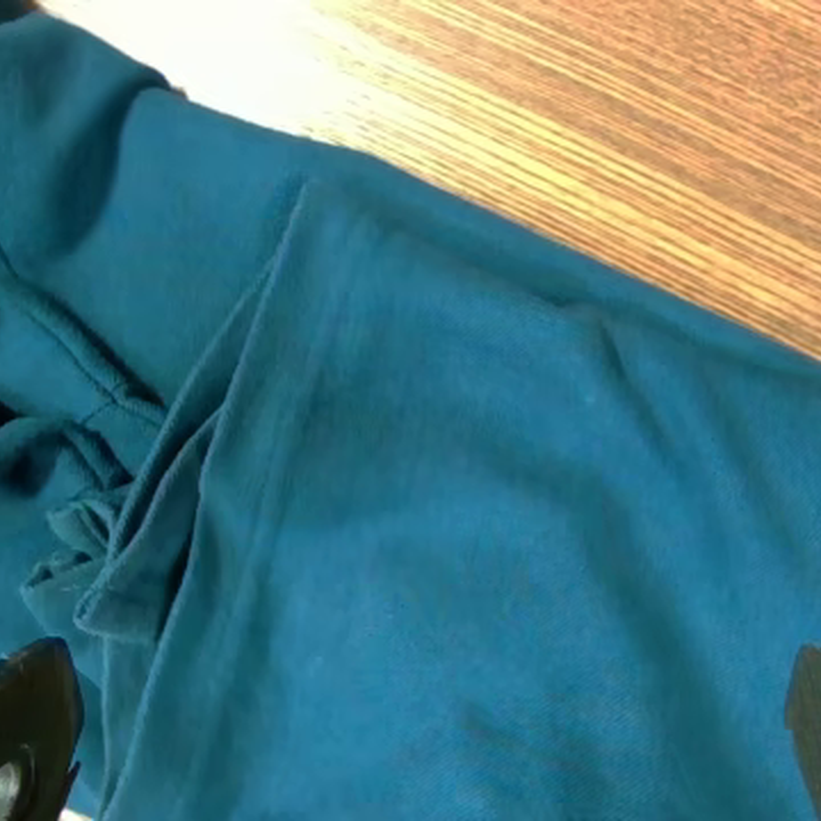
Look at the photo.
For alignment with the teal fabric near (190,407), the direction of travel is left.
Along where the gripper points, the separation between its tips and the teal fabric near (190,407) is 0.12 m.
